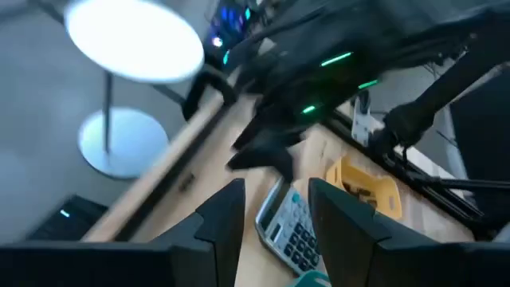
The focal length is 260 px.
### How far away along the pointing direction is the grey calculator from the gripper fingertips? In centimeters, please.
25.8 centimetres

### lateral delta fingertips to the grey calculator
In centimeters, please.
Right: 4.1 centimetres

